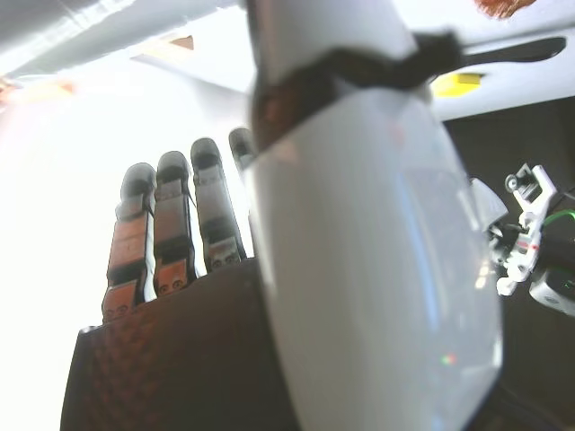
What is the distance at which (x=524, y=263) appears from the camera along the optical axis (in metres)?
0.17

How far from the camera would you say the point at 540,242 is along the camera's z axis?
0.549 feet
